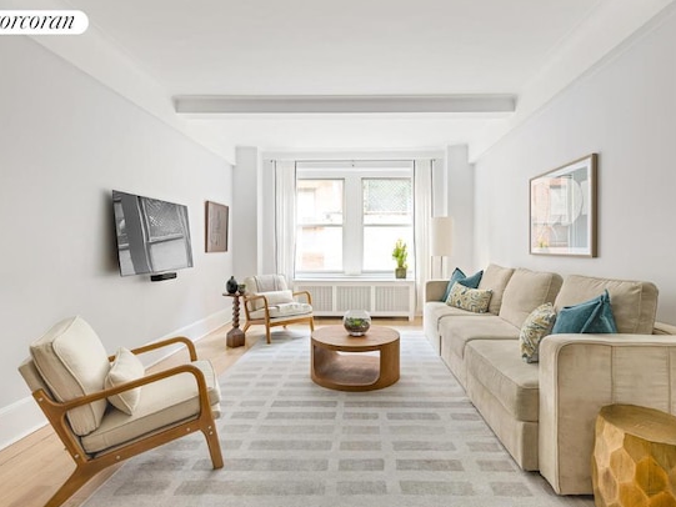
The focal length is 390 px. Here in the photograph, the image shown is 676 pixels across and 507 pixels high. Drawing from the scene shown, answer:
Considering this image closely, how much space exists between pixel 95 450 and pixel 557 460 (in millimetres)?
2126

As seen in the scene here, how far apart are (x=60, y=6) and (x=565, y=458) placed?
3989 mm

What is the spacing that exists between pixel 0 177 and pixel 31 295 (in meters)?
0.74

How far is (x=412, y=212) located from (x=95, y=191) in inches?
175

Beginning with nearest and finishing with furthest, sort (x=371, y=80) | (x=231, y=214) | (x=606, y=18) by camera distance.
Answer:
(x=606, y=18) < (x=371, y=80) < (x=231, y=214)

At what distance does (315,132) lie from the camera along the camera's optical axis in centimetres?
542

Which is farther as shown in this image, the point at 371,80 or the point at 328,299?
the point at 328,299

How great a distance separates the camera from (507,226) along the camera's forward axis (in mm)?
4559

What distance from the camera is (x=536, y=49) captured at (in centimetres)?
317

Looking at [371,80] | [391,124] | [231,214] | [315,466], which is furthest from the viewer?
[231,214]

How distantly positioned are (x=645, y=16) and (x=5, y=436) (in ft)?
14.6

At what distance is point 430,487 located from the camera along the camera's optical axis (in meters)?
1.88

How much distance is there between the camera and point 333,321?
6114 mm

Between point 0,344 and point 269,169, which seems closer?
point 0,344

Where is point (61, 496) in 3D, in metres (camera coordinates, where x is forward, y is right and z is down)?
(1.75, -1.20, 1.06)

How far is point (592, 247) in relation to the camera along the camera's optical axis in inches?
111

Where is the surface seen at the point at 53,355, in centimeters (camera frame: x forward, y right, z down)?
(173, -122, 44)

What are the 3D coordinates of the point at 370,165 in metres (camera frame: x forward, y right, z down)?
(6.41, 0.54, -1.45)

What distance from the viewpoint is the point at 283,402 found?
9.59 feet

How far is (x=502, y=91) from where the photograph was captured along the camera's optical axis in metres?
4.04

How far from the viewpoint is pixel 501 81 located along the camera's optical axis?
381cm

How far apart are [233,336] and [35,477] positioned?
251 centimetres
